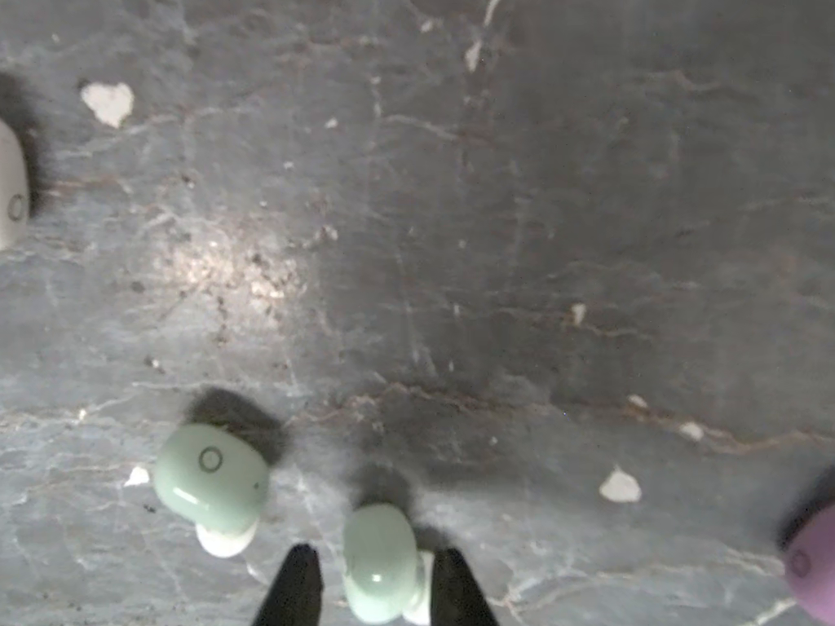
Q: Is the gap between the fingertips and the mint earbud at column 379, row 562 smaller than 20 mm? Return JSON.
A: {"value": true}
